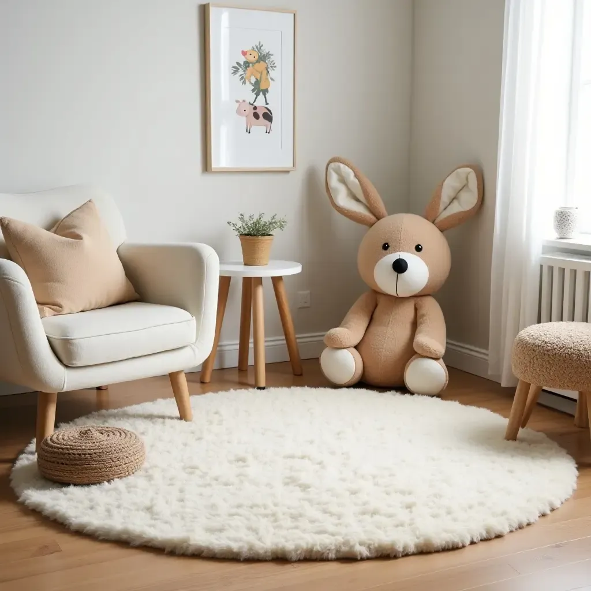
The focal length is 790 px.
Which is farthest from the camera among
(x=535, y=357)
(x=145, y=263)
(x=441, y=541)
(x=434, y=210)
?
(x=434, y=210)

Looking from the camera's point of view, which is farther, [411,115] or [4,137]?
[411,115]

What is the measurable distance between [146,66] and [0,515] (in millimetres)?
2103

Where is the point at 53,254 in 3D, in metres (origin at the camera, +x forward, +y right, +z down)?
(2.79, -0.86, -0.14)

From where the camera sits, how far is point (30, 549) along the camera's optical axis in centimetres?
198

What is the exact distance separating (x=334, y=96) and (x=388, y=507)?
2.39 metres

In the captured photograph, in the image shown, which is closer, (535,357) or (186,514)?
(186,514)

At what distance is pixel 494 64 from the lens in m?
3.54

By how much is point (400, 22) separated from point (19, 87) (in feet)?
6.37

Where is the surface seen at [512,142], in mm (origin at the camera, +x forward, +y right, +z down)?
(3307, 912, -643)

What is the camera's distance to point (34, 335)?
245cm

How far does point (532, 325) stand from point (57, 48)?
2.25 meters

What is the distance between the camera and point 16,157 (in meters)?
3.29

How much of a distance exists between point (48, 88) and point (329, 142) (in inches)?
54.4

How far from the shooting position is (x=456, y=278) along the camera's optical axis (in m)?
3.91

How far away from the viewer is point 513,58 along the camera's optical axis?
128 inches

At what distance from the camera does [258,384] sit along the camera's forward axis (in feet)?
11.1

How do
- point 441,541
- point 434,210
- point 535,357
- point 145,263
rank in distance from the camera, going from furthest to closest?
point 434,210 > point 145,263 > point 535,357 > point 441,541

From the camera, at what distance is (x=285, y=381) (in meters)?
3.59

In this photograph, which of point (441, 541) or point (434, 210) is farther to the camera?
point (434, 210)

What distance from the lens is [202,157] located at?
145 inches

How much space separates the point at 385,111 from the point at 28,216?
6.36 ft

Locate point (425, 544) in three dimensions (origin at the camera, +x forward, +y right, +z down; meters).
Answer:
(1.97, 0.32, 0.62)
